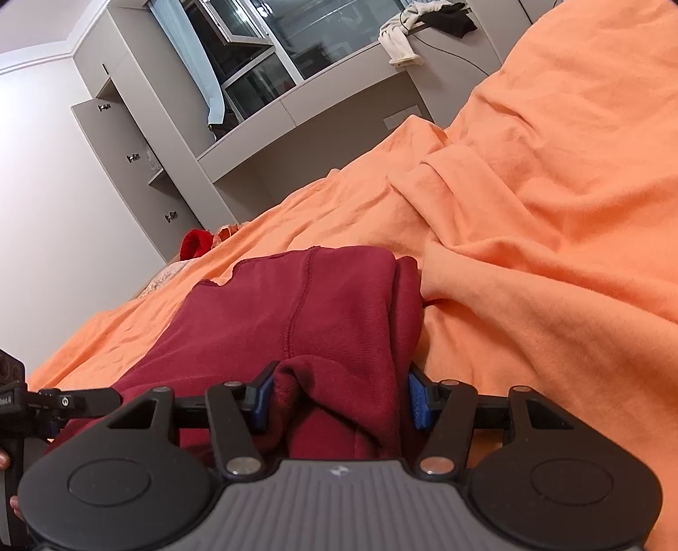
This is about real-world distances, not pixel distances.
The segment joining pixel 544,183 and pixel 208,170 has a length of 2.11 m.
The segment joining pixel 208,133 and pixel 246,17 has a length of 0.97 m.
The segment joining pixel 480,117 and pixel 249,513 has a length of 0.46 m.
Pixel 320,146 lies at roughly 2.25 m from the camera.
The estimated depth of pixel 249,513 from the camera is 0.05 m.
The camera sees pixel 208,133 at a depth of 2.06 m.
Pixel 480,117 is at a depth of 0.37 m.
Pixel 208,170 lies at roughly 1.95 m from the camera.
